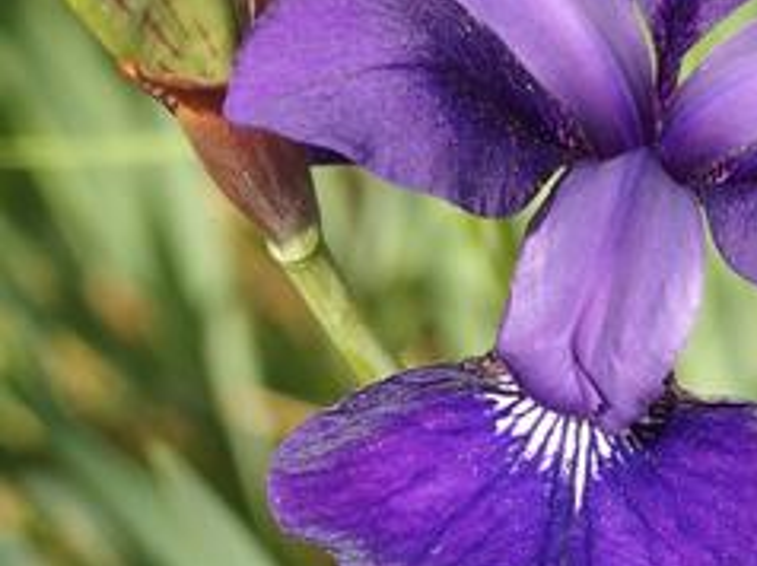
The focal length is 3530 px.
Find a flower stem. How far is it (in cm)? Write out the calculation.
Position in the image: (332, 306)
Endpoints: (294, 243), (380, 379)
Apparent size = sqrt((380 - 294)^2 + (379 - 243)^2) = 161 px
Actual size: about 1.4 cm
Distance from the camera = focal length * actual size / apparent size = 3530 * 1.4 / 161 = 30.7 cm
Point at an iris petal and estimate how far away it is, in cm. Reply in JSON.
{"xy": [577, 523], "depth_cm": 30.0}
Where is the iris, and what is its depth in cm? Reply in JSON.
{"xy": [640, 182], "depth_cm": 31.5}
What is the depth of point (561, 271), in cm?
30.7
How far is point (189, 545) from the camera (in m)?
0.396
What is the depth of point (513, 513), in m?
0.300
